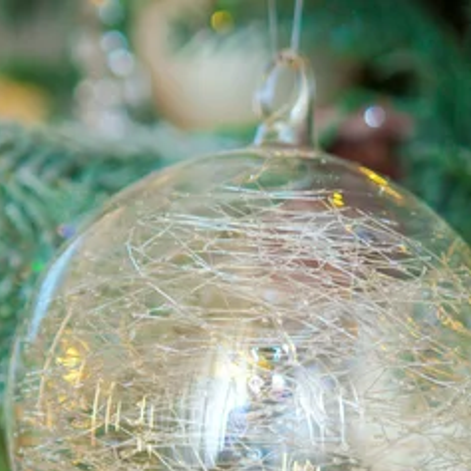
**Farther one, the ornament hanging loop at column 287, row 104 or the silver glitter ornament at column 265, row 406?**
ornament hanging loop

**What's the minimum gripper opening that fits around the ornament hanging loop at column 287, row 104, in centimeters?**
0.9

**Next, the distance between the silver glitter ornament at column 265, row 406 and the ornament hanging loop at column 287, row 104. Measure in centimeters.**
6.4

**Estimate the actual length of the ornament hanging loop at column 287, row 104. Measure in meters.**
0.016

